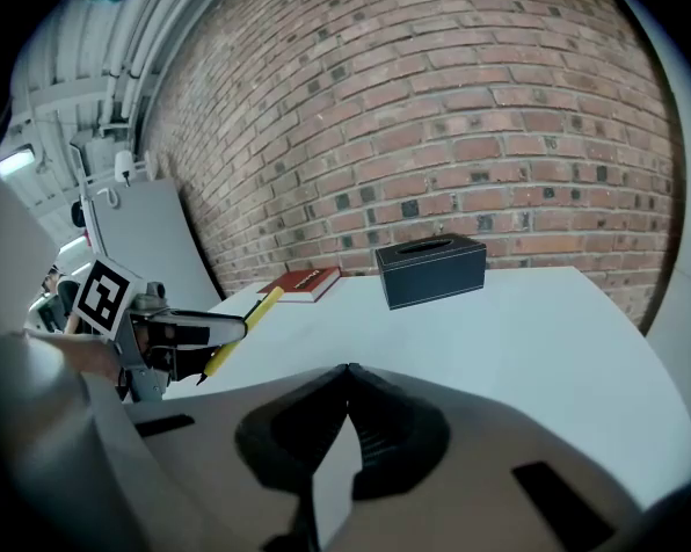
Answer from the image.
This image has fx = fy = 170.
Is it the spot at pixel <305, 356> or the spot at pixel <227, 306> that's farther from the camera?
The spot at pixel <227, 306>

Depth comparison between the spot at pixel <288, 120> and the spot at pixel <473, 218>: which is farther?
The spot at pixel <288, 120>

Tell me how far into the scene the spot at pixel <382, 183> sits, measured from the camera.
About 15.7 inches

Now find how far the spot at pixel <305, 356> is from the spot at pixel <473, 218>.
About 18.1 inches

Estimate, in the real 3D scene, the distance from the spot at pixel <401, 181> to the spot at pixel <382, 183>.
About 1.9 inches

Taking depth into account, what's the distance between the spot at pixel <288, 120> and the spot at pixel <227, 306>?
About 26.9 inches

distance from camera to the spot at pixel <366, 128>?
About 13.7 inches

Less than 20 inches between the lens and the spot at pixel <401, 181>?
Yep

